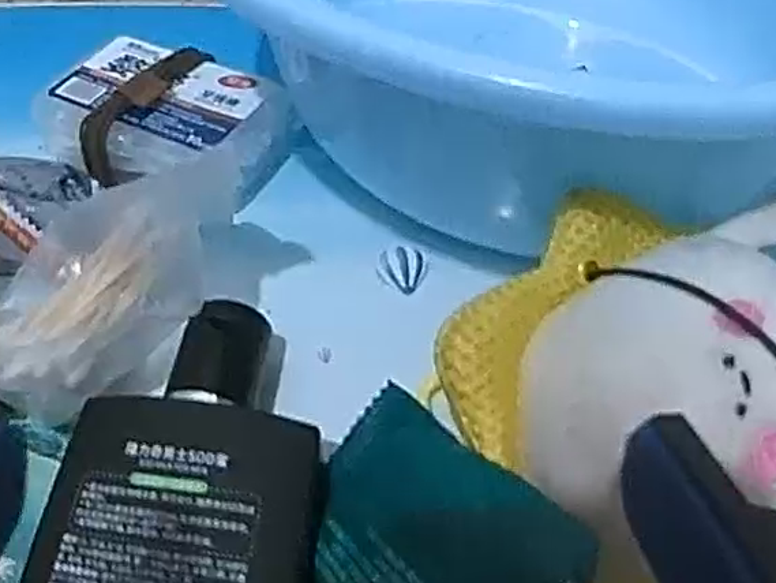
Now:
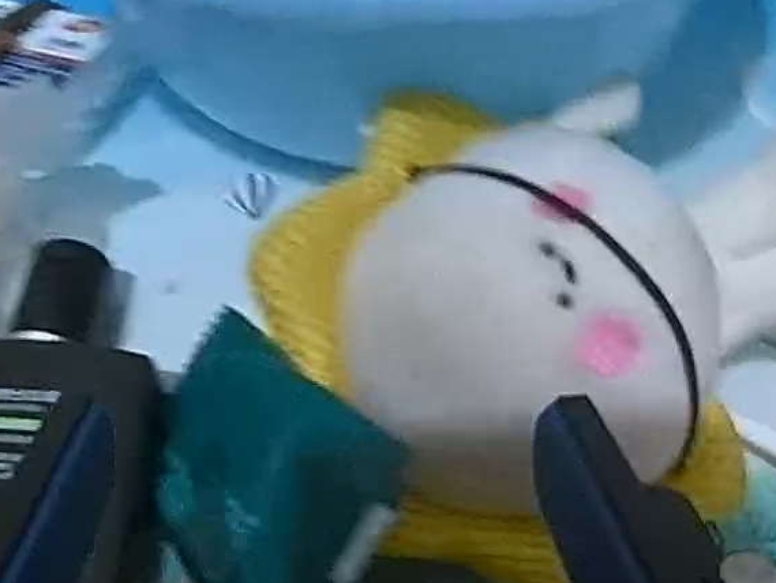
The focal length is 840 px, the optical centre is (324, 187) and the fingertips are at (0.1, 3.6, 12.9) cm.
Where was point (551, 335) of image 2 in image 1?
[729, 441]
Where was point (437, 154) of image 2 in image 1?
[615, 257]
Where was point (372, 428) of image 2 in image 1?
[563, 514]
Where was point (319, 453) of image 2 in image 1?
[508, 535]
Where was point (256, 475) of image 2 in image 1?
[436, 551]
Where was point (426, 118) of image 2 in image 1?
[607, 220]
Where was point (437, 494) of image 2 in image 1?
[604, 579]
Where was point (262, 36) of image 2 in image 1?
[429, 116]
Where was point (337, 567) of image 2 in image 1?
out of view
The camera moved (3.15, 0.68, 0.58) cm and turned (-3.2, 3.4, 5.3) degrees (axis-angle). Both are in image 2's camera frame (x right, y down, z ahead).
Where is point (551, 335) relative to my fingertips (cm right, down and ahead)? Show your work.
Same point in image 1: (729, 441)
Lens distortion: too large to triangulate
Depth by eye ≈ 14.0 cm
Right of the camera ≈ 3.9 cm
Down from the camera ≈ 2.6 cm
From the fingertips = (right, down, depth) - fingertips = (3.9, 2.6, 14.0) - (0.1, 3.6, 12.9) = (3.8, -1.0, 1.1) cm
If I closed now, would that point be between the fingertips? maybe
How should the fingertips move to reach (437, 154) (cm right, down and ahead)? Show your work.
Same point in image 1: (615, 257)
Lens distortion: too large to triangulate
Depth by eye ≈ 18.7 cm
Right of the camera = (x - centre x) × depth / focal length = (437 - 324) × 18.7 / 840 = 2.5 cm
Down from the camera = (y - centre y) × depth / focal length = (154 - 187) × 18.7 / 840 = -0.7 cm
From the fingertips = (right, down, depth) - fingertips = (2.5, -0.7, 18.7) - (0.1, 3.6, 12.9) = (2.4, -4.3, 5.8) cm
If I closed now, would that point be between the fingertips? no
